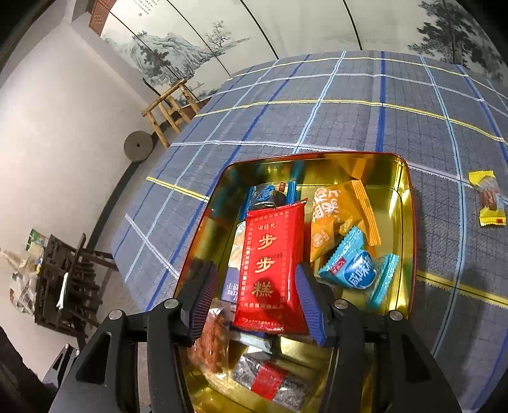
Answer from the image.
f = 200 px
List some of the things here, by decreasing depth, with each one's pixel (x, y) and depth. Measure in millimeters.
- dark blue snack packet: [264, 195]; 197 mm
- clear packet of nuts: [209, 353]; 136 mm
- orange snack packet: [337, 208]; 136 mm
- red snack packet: [268, 301]; 133 mm
- light blue candy packet: [350, 266]; 121 mm

